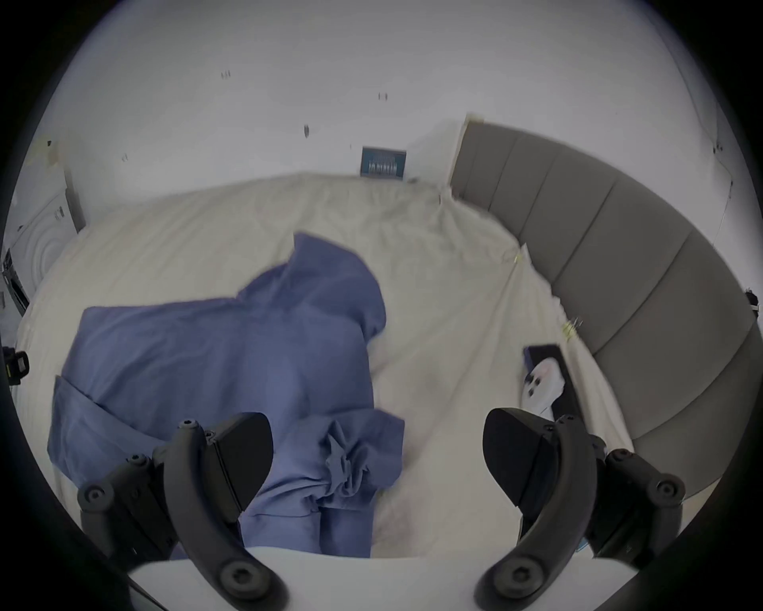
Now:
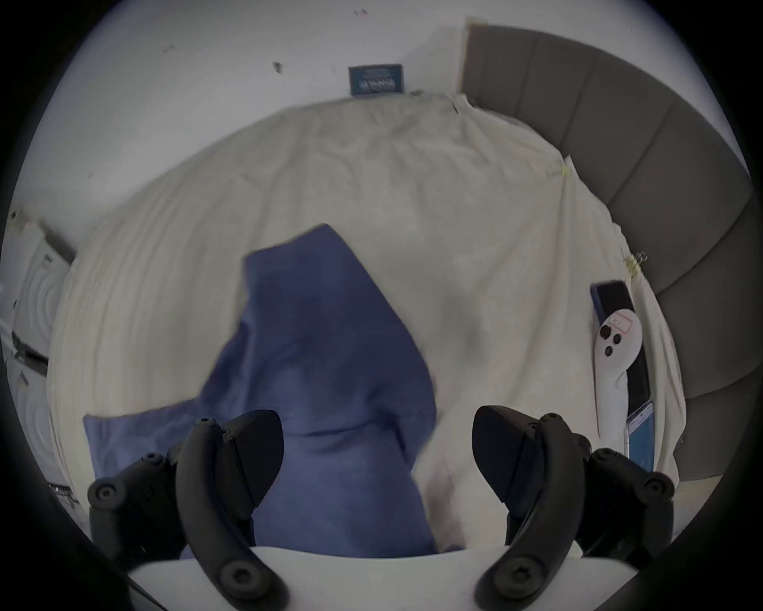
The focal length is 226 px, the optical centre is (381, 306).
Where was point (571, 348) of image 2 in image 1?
[497, 391]
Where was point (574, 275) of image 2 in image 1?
[507, 337]
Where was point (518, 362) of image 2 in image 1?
[446, 395]
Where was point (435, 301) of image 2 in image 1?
[386, 343]
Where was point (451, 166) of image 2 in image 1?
[422, 249]
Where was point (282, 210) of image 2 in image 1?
[287, 259]
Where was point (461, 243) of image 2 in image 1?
[414, 307]
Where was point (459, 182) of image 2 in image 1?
[425, 263]
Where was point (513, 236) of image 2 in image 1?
[458, 305]
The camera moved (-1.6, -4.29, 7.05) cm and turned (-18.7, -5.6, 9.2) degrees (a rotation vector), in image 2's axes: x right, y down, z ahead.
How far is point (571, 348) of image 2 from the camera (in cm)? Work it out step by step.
Same point in image 1: (497, 391)
Lens distortion: too large to triangulate
Estimated depth ≈ 17.2 cm
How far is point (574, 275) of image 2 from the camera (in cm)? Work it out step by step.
Same point in image 1: (507, 337)
Lens distortion: too large to triangulate
Estimated depth ≈ 19.7 cm
